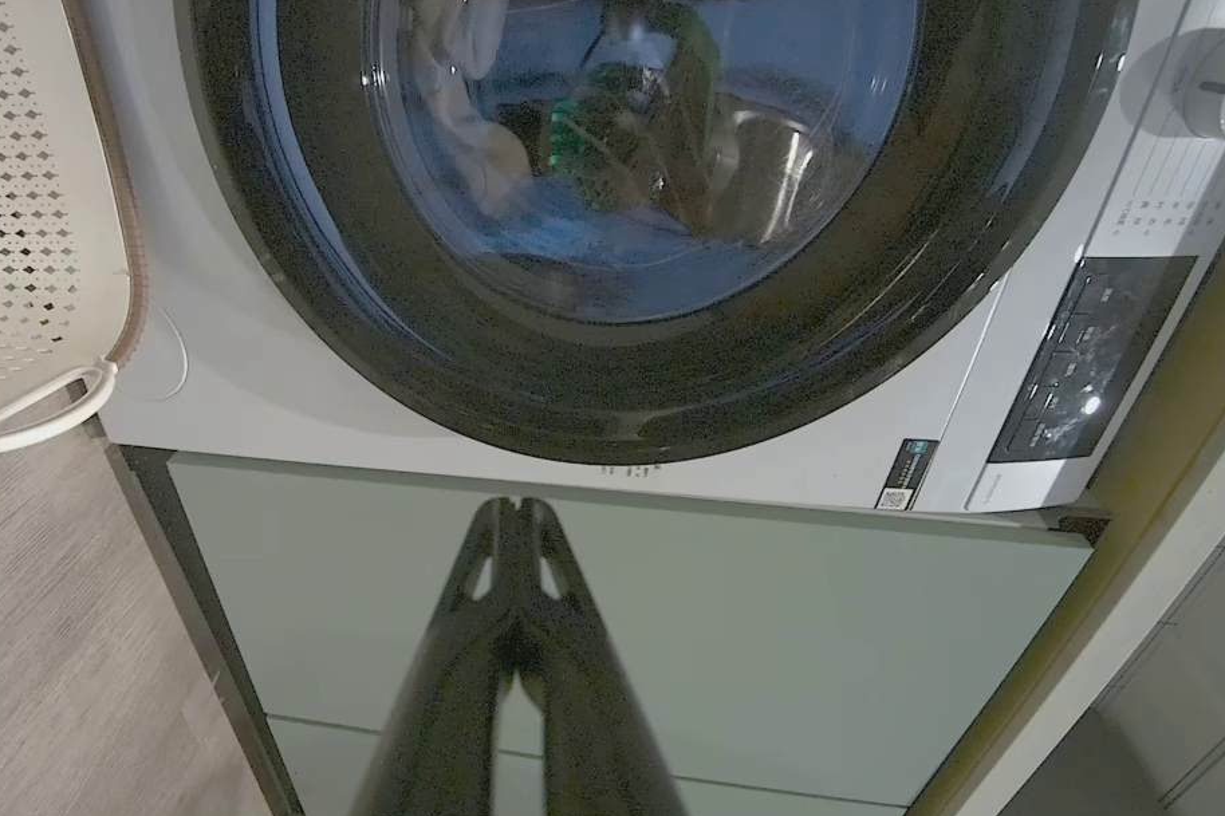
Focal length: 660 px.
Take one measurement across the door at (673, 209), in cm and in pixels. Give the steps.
Physical size ≈ 45.6 cm
Edges: (235, 209), (1050, 209)
Size in the image = 1050 − 235 = 815 px
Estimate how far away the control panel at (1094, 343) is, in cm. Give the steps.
Physical size ≈ 14.7 cm
Edges: (1034, 460), (1139, 258)
Size in the image = √((1139 − 1034)² + (460 − 258)²) = 228 px
Distance from the camera = focal length × physical size / size in the image = 660 × 14.7 / 228 = 42.6 cm
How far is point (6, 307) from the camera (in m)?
0.45
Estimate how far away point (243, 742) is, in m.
0.93
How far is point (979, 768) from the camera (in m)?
0.60
